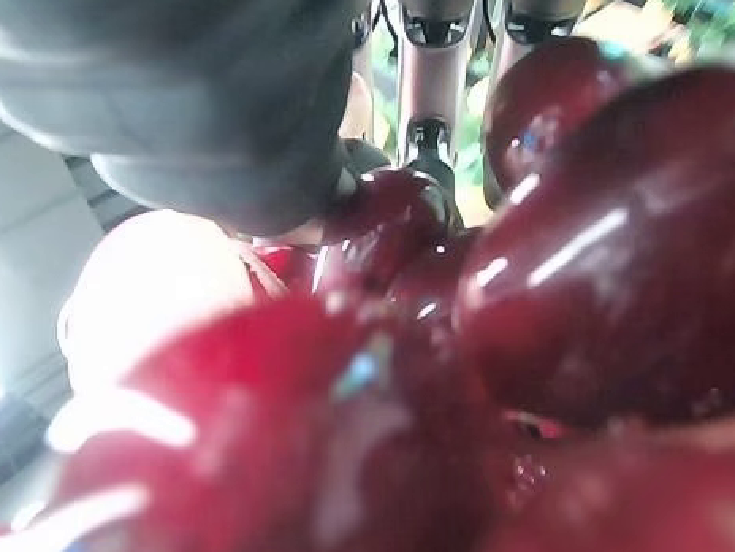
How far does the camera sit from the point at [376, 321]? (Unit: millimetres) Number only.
75
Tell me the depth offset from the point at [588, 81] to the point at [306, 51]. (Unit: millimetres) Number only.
-22
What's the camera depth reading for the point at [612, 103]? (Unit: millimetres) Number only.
66
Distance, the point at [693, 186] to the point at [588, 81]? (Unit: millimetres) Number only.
37
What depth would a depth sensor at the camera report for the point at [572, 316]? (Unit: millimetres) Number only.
63
